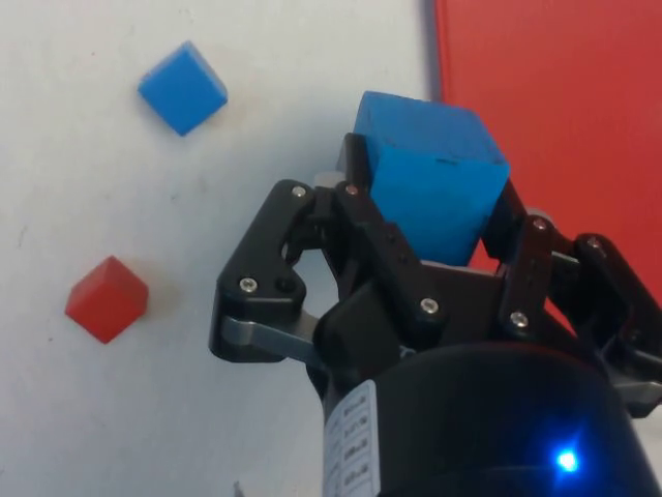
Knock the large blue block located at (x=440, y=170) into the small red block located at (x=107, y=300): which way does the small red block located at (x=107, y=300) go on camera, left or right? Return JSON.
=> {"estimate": "left"}
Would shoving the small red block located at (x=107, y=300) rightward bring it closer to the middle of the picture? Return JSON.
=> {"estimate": "yes"}
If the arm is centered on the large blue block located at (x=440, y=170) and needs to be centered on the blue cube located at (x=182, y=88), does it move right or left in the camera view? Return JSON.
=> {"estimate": "left"}
